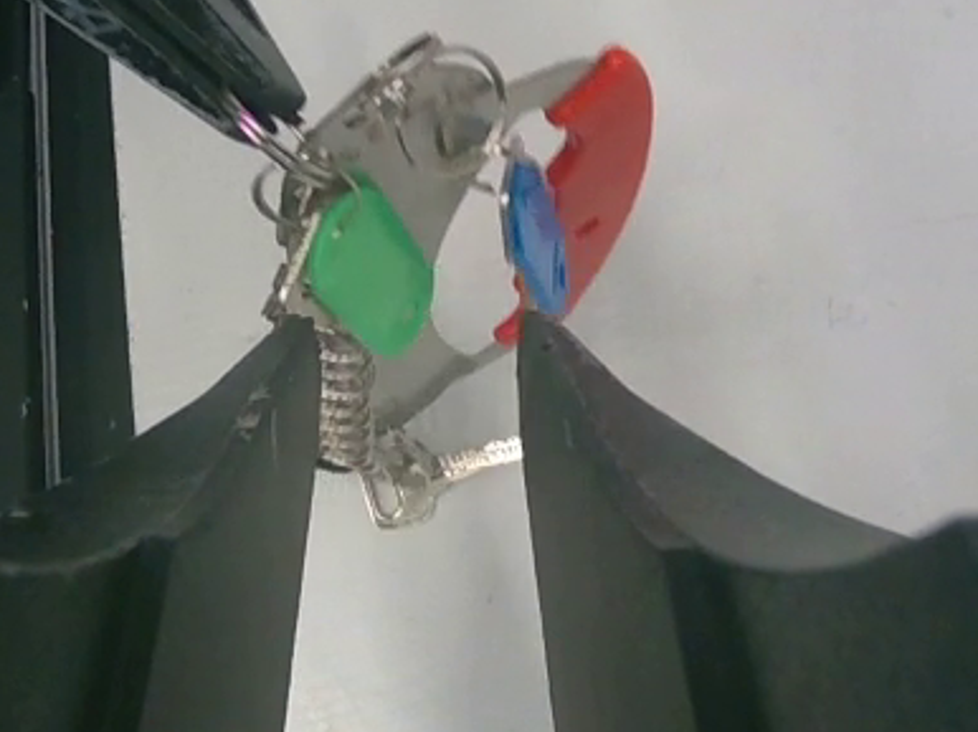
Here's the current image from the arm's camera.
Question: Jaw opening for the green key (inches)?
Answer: 0.7 inches

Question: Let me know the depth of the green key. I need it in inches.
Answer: 6.6 inches

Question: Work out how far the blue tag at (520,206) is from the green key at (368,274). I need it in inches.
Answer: 1.4 inches

